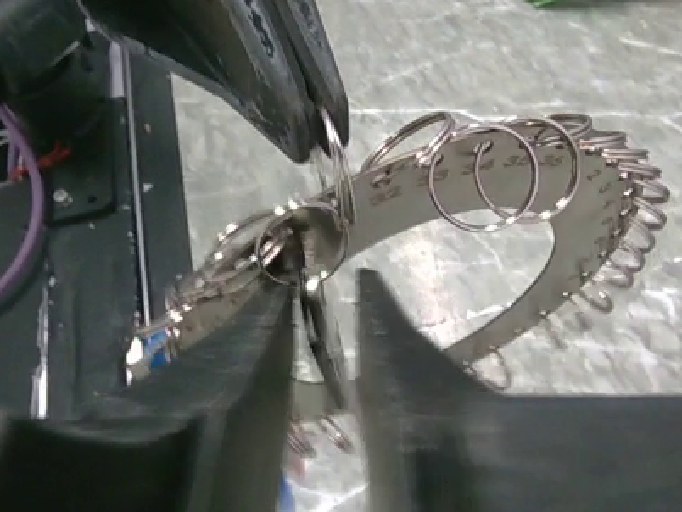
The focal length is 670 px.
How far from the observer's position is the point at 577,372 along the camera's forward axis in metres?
0.40

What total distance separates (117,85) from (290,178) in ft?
0.62

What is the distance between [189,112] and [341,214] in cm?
42.8

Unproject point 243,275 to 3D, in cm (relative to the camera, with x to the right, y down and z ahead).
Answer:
(-2.1, 0.4, 14.5)

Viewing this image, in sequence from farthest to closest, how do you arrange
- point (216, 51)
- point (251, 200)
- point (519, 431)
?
point (251, 200) → point (216, 51) → point (519, 431)

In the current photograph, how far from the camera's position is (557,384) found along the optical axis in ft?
1.31

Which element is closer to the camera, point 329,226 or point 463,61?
point 329,226

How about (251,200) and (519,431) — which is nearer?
(519,431)

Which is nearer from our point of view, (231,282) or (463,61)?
(231,282)

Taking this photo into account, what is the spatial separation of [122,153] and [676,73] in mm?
435

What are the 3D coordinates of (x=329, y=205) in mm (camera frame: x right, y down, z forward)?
(-2, -11, 140)

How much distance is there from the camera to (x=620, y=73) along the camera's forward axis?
0.51m

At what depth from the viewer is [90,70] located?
0.51 m

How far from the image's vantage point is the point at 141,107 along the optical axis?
0.55 meters

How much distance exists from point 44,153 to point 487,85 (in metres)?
0.35

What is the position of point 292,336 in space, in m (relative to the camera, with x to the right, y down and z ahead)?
(-0.010, 0.016, 0.136)

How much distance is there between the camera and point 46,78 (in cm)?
46.3

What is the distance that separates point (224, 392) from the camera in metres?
0.08

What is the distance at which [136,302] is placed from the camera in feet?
1.49

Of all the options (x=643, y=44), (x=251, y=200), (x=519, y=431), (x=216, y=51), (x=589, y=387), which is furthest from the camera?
(x=643, y=44)

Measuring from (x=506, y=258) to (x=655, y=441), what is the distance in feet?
1.37

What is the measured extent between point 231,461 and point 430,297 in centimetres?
36.7

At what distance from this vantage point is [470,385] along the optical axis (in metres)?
0.09
